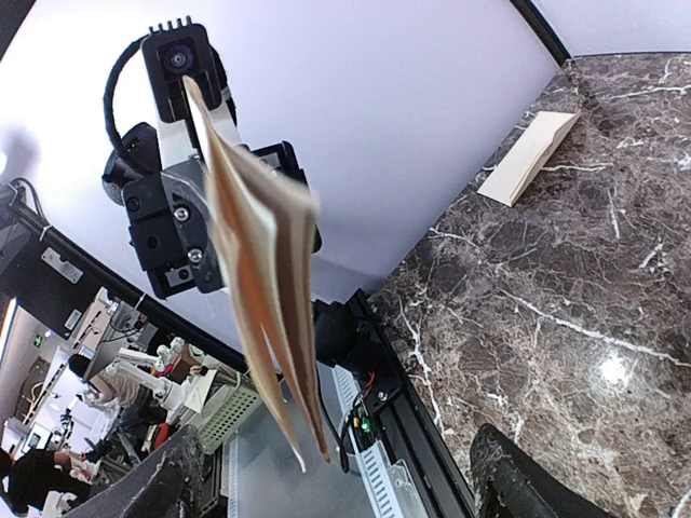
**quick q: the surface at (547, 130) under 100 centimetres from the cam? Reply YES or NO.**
YES

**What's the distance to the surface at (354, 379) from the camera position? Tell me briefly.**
Close to 59.5 centimetres.

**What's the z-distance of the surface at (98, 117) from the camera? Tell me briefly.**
The camera is 55.9 centimetres from the surface at (98, 117).

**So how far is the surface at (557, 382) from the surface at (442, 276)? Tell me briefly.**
Roughly 28.9 centimetres.

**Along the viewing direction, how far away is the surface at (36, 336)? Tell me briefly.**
451.4 centimetres, roughly.

